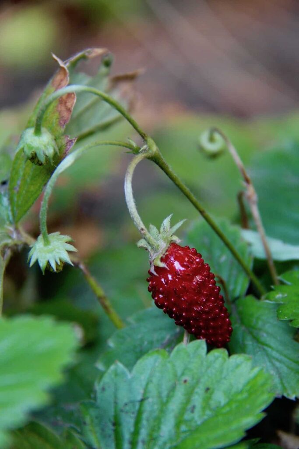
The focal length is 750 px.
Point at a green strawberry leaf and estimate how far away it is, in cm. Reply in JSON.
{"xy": [55, 124], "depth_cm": 11.8}
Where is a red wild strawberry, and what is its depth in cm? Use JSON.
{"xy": [190, 294], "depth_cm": 11.0}
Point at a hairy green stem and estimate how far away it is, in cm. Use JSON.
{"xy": [205, 216], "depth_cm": 12.4}
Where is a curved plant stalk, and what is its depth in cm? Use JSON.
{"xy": [154, 158], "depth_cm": 11.5}
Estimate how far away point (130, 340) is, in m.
0.125
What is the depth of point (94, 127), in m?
0.141
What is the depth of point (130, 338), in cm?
12.5
